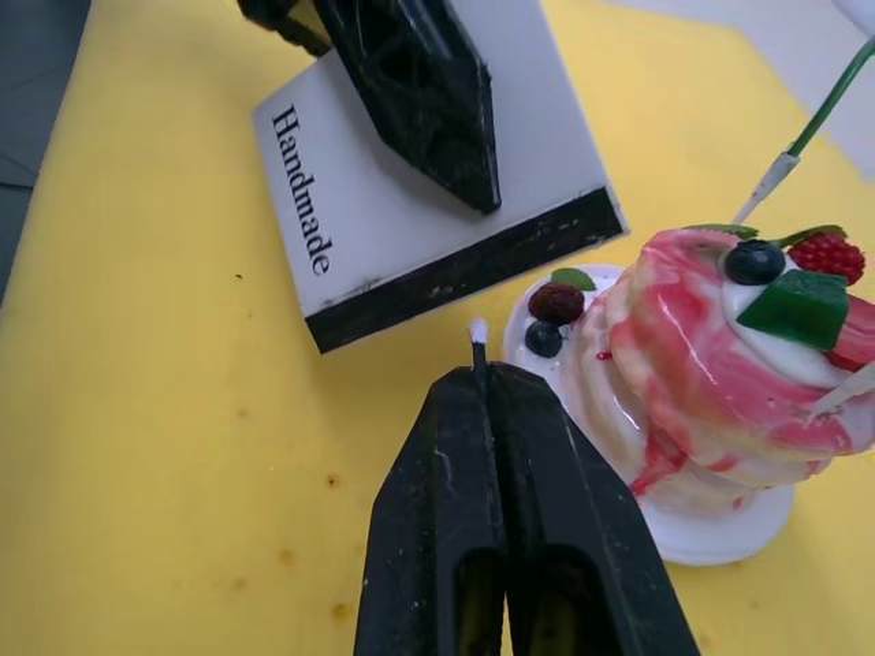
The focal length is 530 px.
What is the longest measurement of the black strip seen at (584, 222)? Give it in mm. No need to be exact.
Approx. 82 mm
How wide must the gripper open to fit around the black strip seen at (584, 222)? Give it in mm. No need to be exact.
Approx. 11 mm
How much distance separates the camera from the black strip seen at (584, 222)? Give it in mm. No need to be exact.
Approx. 119 mm
